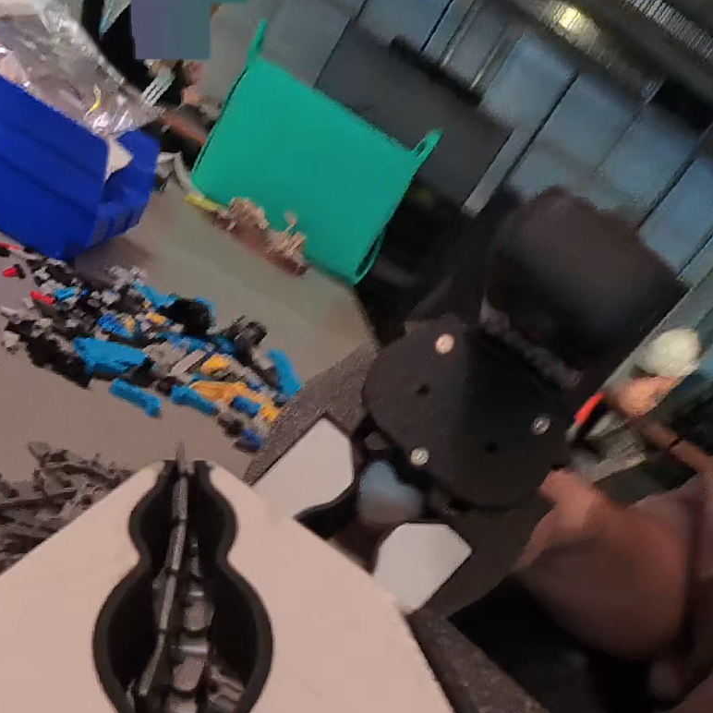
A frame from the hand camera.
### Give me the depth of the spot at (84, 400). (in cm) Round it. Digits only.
41

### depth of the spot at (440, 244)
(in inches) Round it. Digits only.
143

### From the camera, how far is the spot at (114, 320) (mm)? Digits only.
539

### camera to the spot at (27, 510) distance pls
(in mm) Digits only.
265

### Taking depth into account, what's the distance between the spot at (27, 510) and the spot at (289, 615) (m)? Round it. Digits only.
0.21

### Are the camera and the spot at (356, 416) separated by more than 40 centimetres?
no

